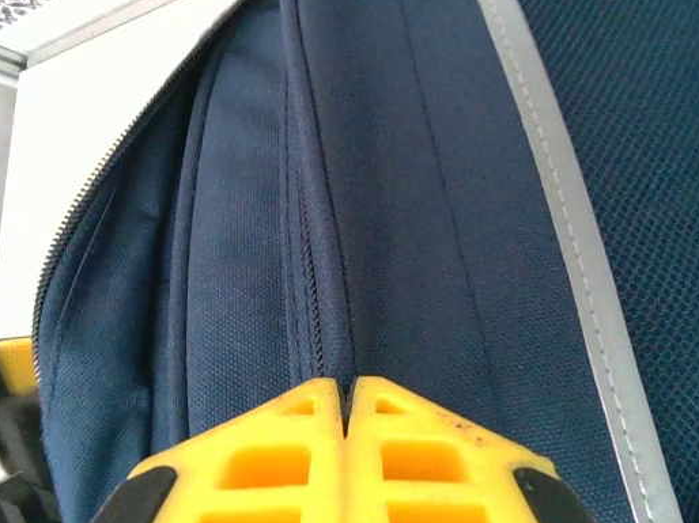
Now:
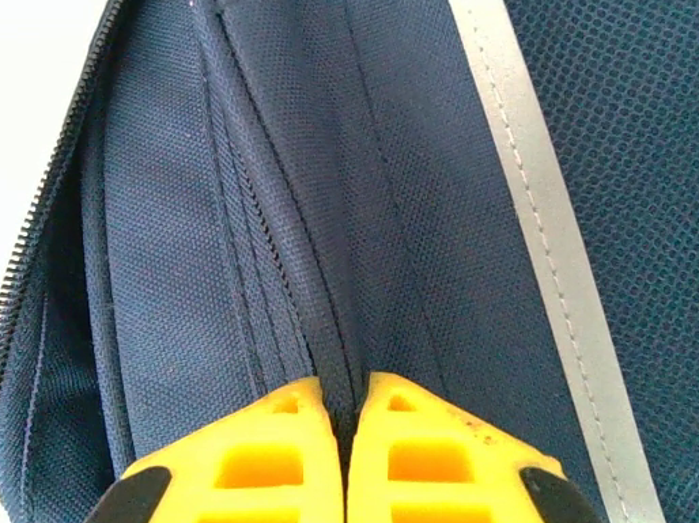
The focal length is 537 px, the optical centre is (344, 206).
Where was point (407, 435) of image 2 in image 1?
on the gripper
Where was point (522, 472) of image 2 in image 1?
on the gripper
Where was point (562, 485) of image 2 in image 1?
on the gripper
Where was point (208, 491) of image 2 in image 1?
on the gripper
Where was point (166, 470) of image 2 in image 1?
on the gripper
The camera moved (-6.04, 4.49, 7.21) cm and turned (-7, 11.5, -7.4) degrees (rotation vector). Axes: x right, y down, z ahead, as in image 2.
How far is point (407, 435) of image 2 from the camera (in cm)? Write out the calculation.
Match in image 1: it moves with the camera, so can't triangulate
Depth ~ 7.1 cm
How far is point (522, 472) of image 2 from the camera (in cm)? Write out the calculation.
Match in image 1: it moves with the camera, so can't triangulate
Depth ~ 6.2 cm
